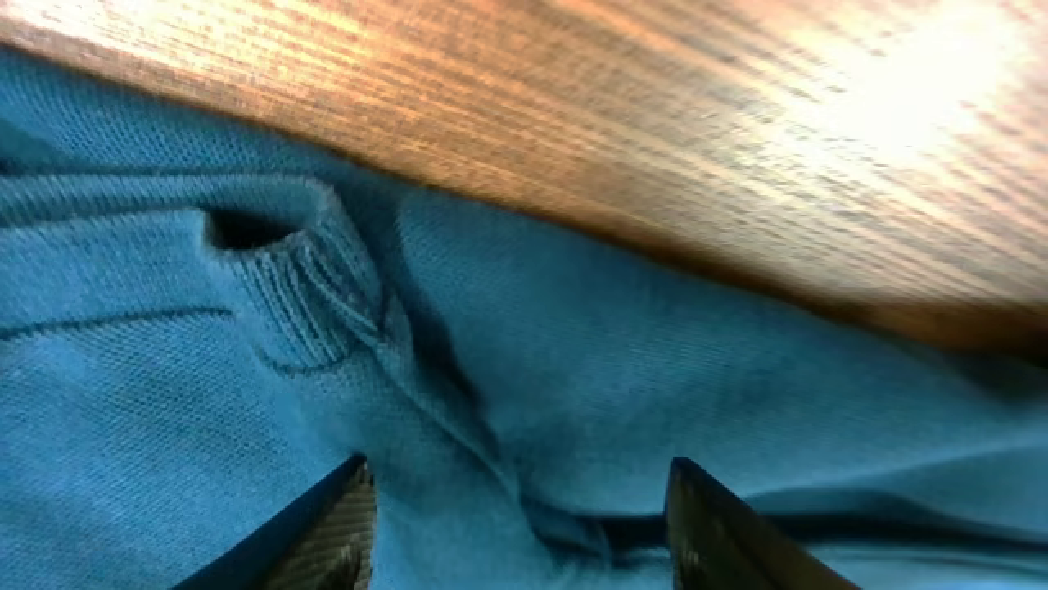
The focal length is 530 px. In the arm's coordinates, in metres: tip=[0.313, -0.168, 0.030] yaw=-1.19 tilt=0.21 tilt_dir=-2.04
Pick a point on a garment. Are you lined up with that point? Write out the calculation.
Garment: at (282, 313)
Spot straight below the gripper: (503, 371)
Offset right in the image ≈ -0.040 m
Offset up in the image ≈ 0.024 m
Image right, in the arm's axes = (cos(yaw), sin(yaw)) = (cos(-1.19), sin(-1.19)) = (0.372, -0.928)
Image up, in the arm's axes = (-sin(yaw), cos(yaw)) = (0.928, 0.372)
Move = offset right * image right + offset up * image up = -0.040 * (0.372, -0.928) + 0.024 * (0.928, 0.372) = (0.007, 0.046) m
Target = tip + move = (0.313, -0.168) + (0.007, 0.046) = (0.320, -0.122) m
Distance to move = sqrt(0.007^2 + 0.046^2) = 0.047 m
Lined up (within 0.02 m)? 0.047 >= 0.02, so no
